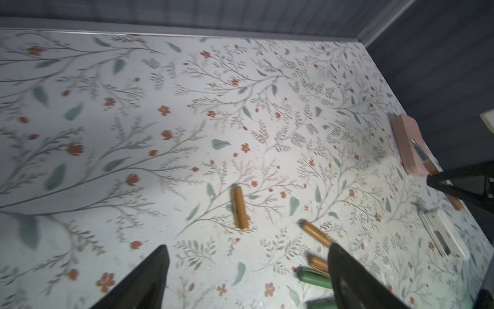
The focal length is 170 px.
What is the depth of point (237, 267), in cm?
23.4
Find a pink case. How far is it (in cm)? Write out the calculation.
Position in the image: (404, 123)
Endpoints: (402, 114), (420, 175)
Apparent size = sqrt((420 - 402)^2 + (175 - 114)^2) = 64 px
True size ≈ 16.4 cm
Depth = focal length * true size / apparent size = 170 * 16.4 / 64 = 43.6 cm
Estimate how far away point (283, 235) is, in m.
0.273
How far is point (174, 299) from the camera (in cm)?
19.9
